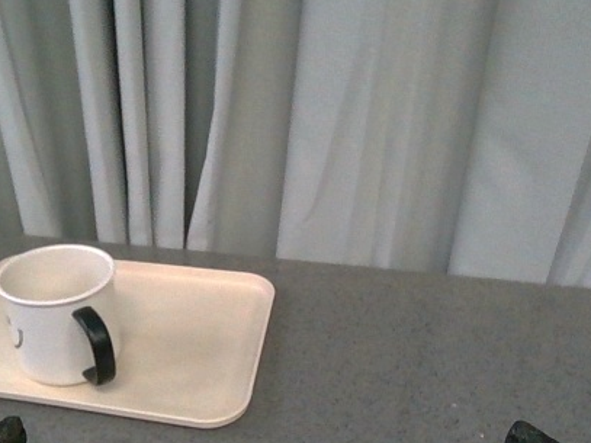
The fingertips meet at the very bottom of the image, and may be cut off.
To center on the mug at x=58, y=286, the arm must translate left.
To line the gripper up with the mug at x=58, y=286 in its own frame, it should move 6 inches left and 7 inches down.
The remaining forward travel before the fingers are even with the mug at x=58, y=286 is 15 inches.
